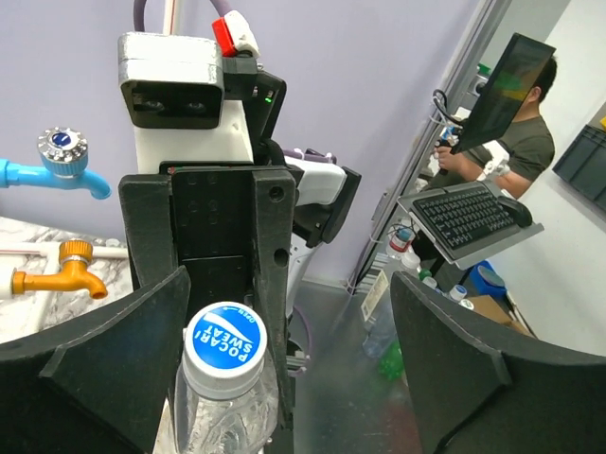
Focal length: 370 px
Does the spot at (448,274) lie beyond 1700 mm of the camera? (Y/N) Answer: Y
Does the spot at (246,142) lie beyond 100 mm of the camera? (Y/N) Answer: Y
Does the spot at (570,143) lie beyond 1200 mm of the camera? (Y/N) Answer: Y
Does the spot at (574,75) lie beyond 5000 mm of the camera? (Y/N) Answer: N
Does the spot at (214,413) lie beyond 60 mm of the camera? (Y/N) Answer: Y
